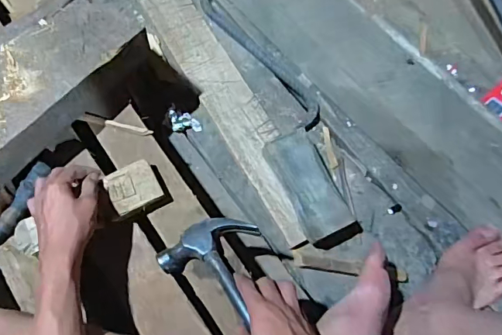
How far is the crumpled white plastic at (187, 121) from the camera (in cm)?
72.6
